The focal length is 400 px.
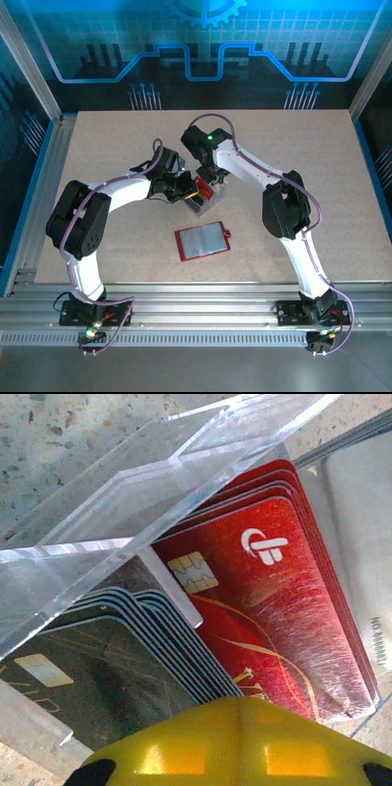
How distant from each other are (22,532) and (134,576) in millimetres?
43

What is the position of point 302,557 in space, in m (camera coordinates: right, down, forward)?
(0.024, -0.007, 0.085)

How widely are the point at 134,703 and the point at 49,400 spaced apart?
0.079 m

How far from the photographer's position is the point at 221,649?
105mm

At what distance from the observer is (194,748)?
7.2 cm

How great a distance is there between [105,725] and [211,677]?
30 mm

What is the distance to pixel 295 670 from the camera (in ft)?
0.354

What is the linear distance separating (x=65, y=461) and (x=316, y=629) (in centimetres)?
8.0

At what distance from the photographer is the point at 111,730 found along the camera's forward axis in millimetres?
103

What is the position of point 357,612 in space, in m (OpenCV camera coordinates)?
(0.049, 0.007, 0.116)

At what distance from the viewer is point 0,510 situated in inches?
4.06

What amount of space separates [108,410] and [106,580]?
5.9 centimetres

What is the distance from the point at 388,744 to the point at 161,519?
0.298m

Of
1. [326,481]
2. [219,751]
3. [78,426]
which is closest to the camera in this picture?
[219,751]

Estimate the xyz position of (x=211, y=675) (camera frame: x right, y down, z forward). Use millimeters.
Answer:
(4, 20, 95)

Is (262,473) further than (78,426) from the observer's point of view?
No

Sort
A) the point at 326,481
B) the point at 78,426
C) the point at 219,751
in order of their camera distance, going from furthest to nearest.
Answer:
1. the point at 78,426
2. the point at 326,481
3. the point at 219,751

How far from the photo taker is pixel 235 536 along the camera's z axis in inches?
3.28

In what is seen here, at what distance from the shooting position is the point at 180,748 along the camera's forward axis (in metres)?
0.073

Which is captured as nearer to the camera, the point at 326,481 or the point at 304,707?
the point at 326,481

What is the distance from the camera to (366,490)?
0.090 metres

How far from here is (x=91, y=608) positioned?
78mm

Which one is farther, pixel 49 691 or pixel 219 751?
pixel 49 691
